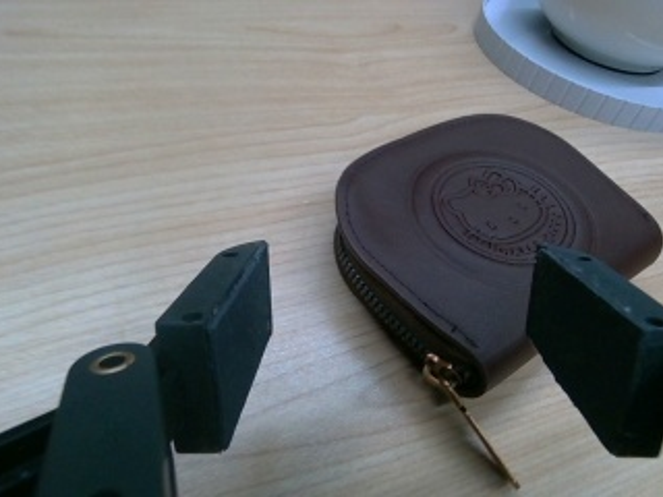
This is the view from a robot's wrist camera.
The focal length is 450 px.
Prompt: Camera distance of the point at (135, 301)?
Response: Around 143 millimetres.

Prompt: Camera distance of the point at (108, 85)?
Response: Around 212 millimetres.

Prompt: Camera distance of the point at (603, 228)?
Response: Around 149 millimetres.

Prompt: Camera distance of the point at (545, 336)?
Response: Around 89 millimetres.

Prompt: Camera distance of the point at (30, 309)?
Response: Around 138 millimetres.

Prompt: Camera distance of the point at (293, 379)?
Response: Around 132 millimetres.

